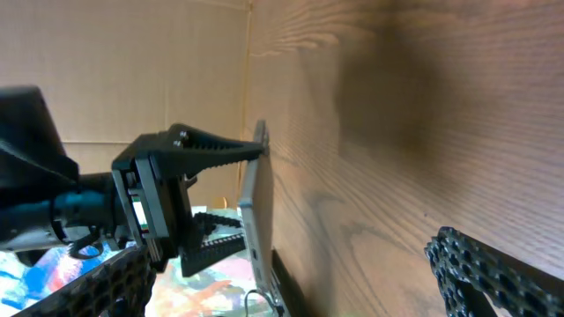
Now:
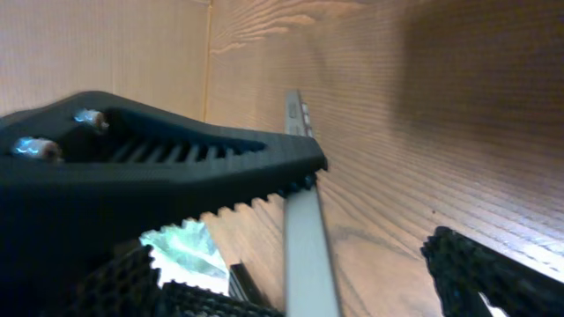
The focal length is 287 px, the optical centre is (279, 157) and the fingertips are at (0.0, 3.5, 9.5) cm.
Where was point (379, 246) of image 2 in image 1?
[385, 241]
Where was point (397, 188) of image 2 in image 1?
[399, 194]
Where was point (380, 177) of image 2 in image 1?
[387, 183]
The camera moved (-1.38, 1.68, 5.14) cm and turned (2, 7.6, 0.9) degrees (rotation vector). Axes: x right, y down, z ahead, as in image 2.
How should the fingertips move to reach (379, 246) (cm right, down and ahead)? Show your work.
Match in image 1: (385, 241)
Lens distortion: small
With the camera's turn undone = (385, 241) rotated by (-2, -7.6, -0.9) degrees = (346, 247)
Disparity in x = 346 - 379 = -33 px
Pixels from centre = 346 - 279 = 67 px
Depth = (focal length * move right - pixels from centre * move ahead) / disparity = (287 * (-1.38) - 67 * 5.14) / (-33) = (-396.06 - 344.38) / (-33) = -740.44 / (-33) = 22.4 cm
Right of the camera ≈ 7.9 cm
Down from the camera ≈ 7.1 cm
Offset = (right, down, depth) - fingertips = (7.9, 7.1, 22.4) - (0.0, 3.5, 9.5) = (7.9, 3.6, 12.9) cm
Between the fingers? no
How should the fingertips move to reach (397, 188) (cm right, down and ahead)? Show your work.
Match in image 1: (399, 194)
Lens distortion: small
With the camera's turn undone = (399, 194) rotated by (-2, -7.6, -0.9) degrees = (357, 201)
Disparity in x = 357 - 397 = -40 px
Pixels from centre = 357 - 279 = 78 px
Depth = (focal length * move right - pixels from centre * move ahead) / disparity = (287 * (-1.38) - 78 * 5.14) / (-40) = (-396.06 - 400.92) / (-40) = -796.98 / (-40) = 19.9 cm
Right of the camera = (x - centre x) * depth / focal length = (397 - 279) * 19.9 / 287 = 8.2 cm
Down from the camera = (y - centre y) * depth / focal length = (188 - 157) * 19.9 / 287 = 2.1 cm
Offset = (right, down, depth) - fingertips = (8.2, 2.1, 19.9) - (0.0, 3.5, 9.5) = (8.2, -1.4, 10.4) cm
Between the fingers? no
